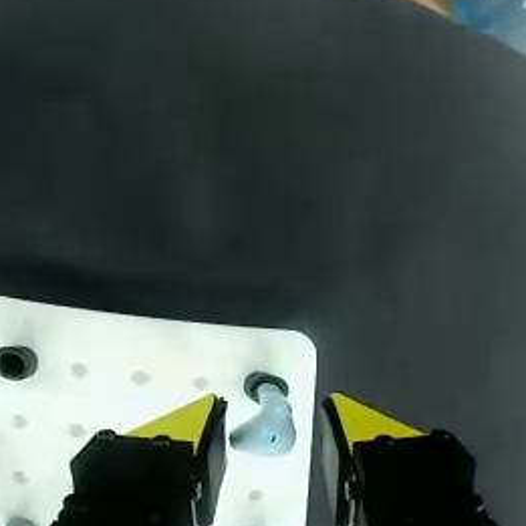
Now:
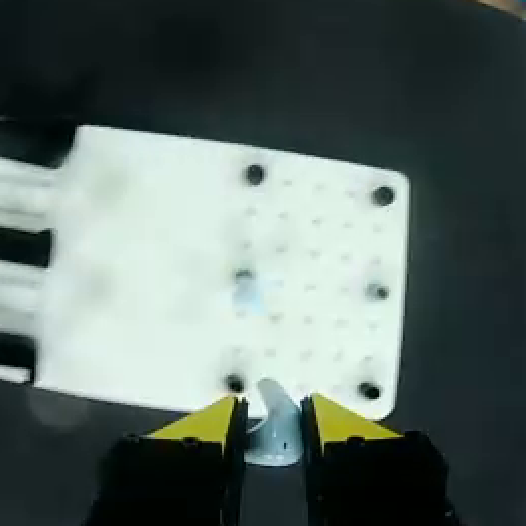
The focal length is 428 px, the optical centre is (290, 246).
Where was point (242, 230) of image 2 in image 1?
[12, 452]
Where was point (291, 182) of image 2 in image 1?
[86, 368]
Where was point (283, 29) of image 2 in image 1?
[99, 58]
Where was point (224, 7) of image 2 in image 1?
[13, 28]
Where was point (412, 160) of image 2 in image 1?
[325, 295]
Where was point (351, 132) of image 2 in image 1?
[206, 251]
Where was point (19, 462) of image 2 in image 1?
out of view
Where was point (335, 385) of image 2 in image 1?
out of view
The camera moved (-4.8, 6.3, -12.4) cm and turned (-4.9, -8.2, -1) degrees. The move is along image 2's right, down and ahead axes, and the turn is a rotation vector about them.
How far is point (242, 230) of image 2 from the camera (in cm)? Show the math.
Same point in image 1: (12, 452)
Lens distortion: too large to triangulate
Depth ≈ 24.1 cm
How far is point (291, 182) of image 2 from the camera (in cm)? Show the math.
Same point in image 1: (86, 368)
Lens distortion: too large to triangulate
Depth ≈ 25.1 cm
